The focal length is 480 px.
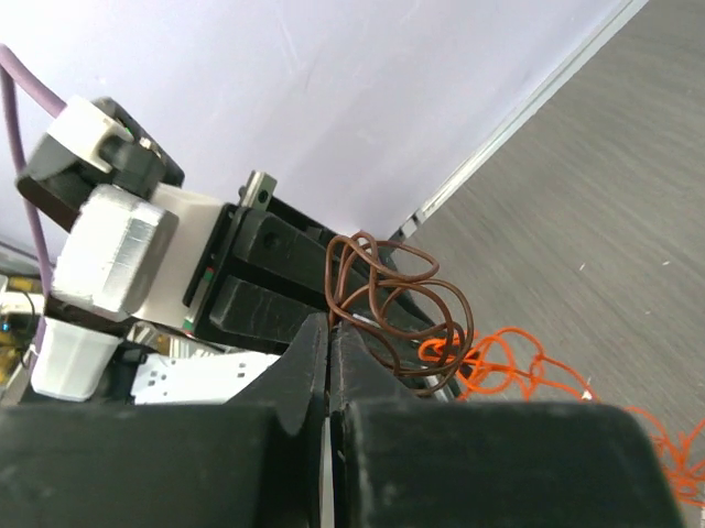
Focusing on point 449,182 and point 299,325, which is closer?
point 299,325

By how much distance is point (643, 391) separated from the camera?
0.371 meters

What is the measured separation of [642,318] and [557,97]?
1.008 feet

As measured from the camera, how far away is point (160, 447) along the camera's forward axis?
3.2cm

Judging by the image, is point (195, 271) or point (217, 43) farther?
point (217, 43)

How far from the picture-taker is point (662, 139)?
0.457 m

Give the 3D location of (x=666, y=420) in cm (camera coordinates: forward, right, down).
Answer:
(35.1, 23.0, 11.5)

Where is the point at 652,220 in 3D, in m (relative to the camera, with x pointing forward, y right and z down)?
(0.428, 0.266, -0.039)

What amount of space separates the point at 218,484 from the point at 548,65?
2.476 ft

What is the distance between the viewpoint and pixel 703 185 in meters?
0.410

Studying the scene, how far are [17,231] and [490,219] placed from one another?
61.3 cm

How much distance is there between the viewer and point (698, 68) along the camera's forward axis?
463mm

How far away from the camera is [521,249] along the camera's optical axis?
517 mm

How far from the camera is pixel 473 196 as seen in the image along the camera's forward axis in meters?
0.610

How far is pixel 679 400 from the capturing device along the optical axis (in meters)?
0.352

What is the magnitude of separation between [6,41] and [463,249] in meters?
0.555
